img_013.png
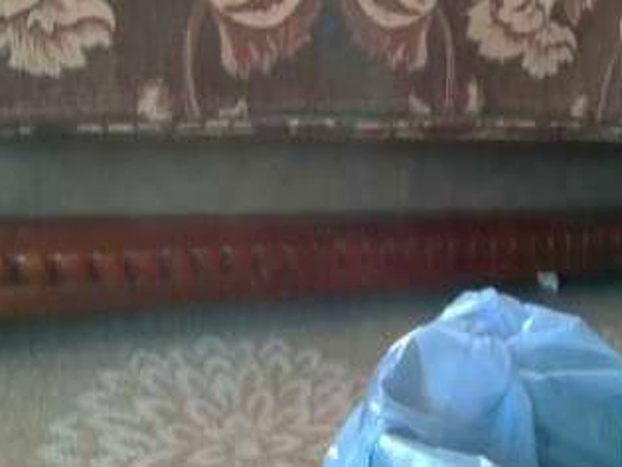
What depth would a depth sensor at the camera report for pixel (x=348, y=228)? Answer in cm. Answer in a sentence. The camera sees pixel (x=348, y=228) at a depth of 91.0 centimeters.
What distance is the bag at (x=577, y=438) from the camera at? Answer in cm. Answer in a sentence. Relative to the camera, the bag at (x=577, y=438) sits at a depth of 39.7 centimeters.
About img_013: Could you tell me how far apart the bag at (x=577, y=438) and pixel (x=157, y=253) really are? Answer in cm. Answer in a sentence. The actual distance between the bag at (x=577, y=438) and pixel (x=157, y=253) is close to 55.5 centimeters.
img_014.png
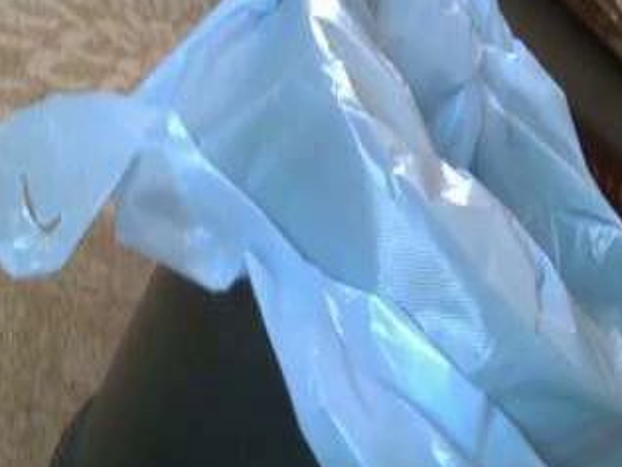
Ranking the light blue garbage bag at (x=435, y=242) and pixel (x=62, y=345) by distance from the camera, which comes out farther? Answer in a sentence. Comparing the light blue garbage bag at (x=435, y=242) with pixel (x=62, y=345), the object at greater depth is pixel (x=62, y=345).
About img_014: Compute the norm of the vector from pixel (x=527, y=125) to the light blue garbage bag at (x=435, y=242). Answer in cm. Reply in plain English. Straight-line distance, pixel (x=527, y=125) to the light blue garbage bag at (x=435, y=242): 17.9 centimeters.
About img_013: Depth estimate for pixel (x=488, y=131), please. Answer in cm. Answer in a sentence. The depth of pixel (x=488, y=131) is 86.1 centimeters.
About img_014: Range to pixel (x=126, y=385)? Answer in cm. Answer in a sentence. In camera coordinates, pixel (x=126, y=385) has a depth of 32.1 centimeters.
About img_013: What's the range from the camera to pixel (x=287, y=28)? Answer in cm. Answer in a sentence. Pixel (x=287, y=28) appears at a camera distance of 73.6 centimeters.
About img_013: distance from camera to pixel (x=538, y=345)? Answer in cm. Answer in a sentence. The camera sees pixel (x=538, y=345) at a depth of 40.0 centimeters.
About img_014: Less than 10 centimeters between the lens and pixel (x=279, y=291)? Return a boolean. False
